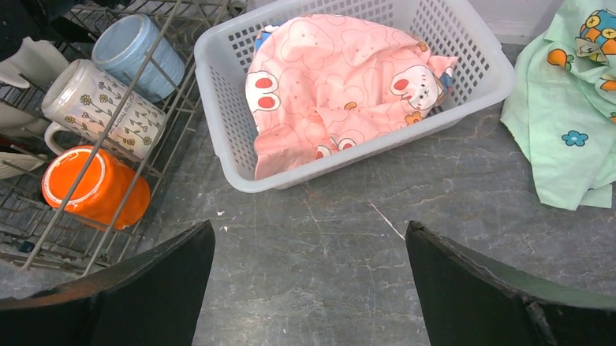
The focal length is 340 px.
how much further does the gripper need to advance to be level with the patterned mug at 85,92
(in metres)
0.259 m
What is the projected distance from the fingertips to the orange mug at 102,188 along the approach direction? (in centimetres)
16.4 cm
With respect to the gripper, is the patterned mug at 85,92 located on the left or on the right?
left
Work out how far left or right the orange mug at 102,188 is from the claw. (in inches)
left 9.4 in
